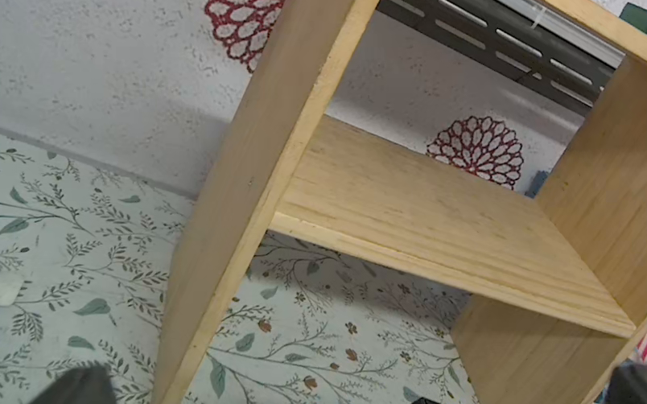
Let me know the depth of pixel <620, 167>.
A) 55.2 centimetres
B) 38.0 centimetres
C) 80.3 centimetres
A) 55.2 centimetres
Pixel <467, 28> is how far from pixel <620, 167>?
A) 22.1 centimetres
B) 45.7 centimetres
A) 22.1 centimetres
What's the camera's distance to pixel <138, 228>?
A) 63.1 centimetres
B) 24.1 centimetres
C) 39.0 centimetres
A) 63.1 centimetres
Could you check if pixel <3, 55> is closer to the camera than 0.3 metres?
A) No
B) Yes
A) No
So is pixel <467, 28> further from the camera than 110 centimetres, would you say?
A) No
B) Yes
A) No
